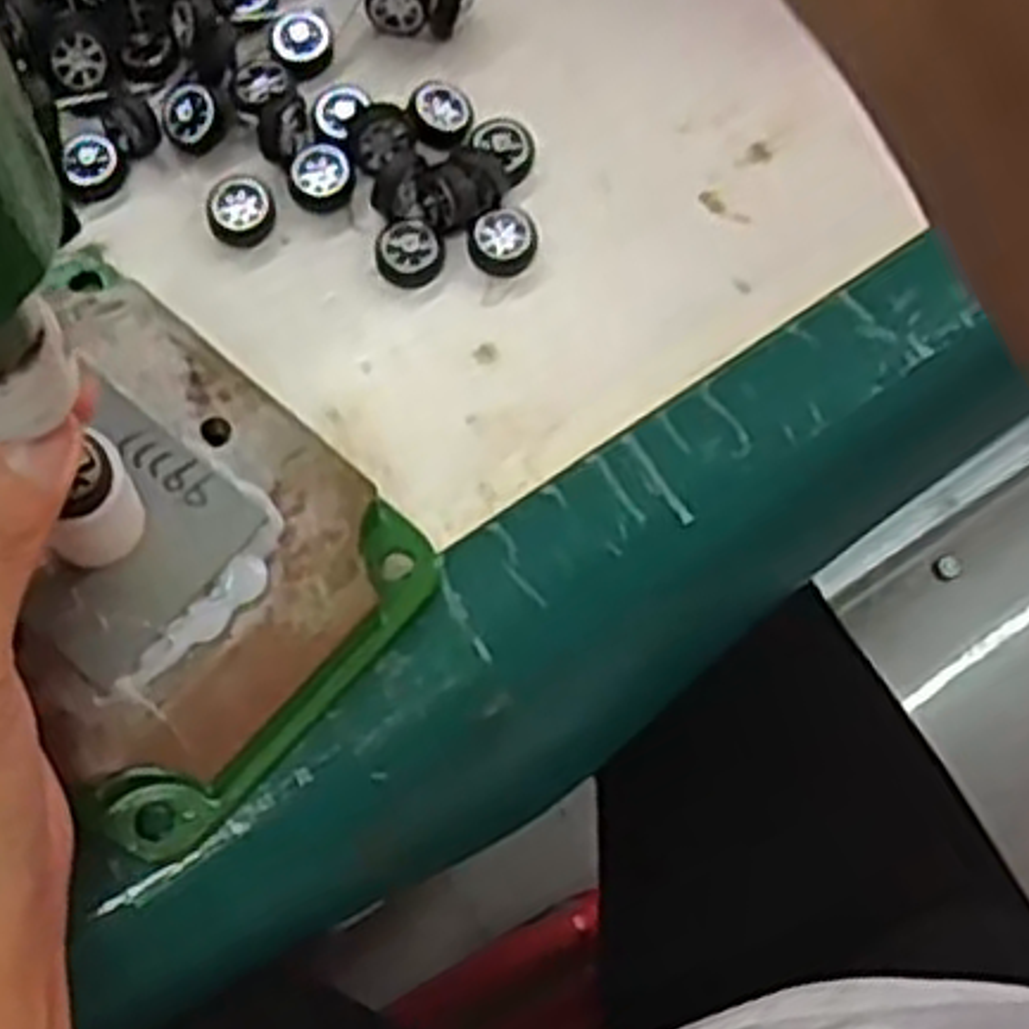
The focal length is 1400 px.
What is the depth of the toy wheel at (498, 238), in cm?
41.4
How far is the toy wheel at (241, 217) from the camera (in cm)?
41.8
